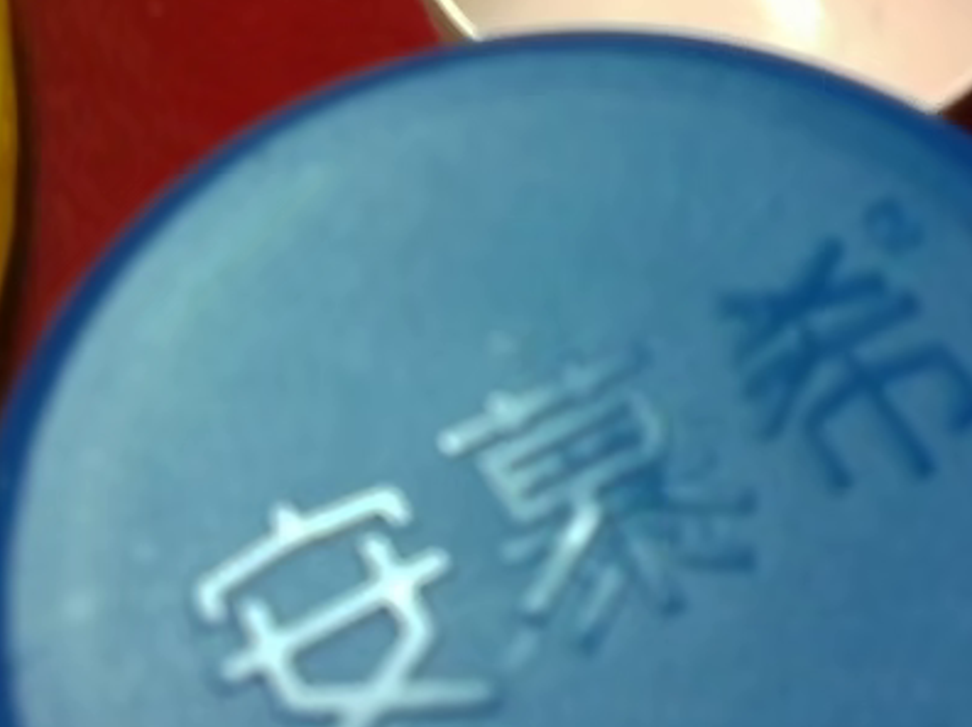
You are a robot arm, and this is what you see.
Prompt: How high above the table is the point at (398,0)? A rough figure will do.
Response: It's 0 inches up.

